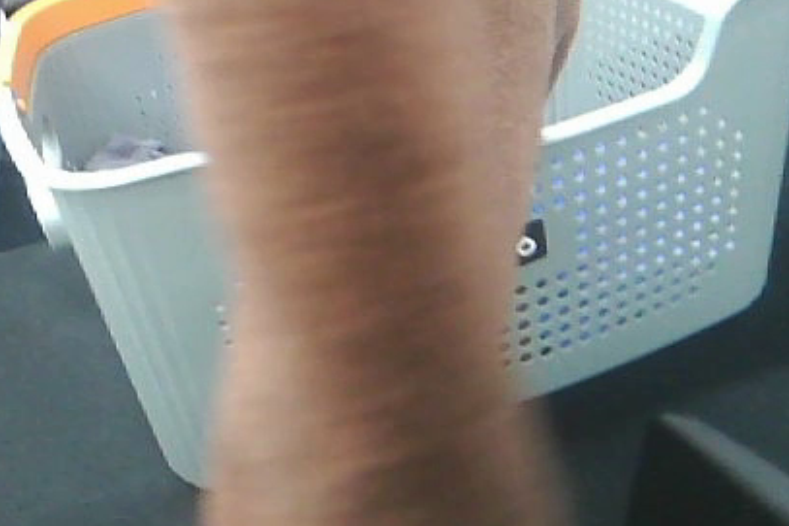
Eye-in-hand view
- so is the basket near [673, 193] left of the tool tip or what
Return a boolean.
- false
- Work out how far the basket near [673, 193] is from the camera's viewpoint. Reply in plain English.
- It's 368 mm away.
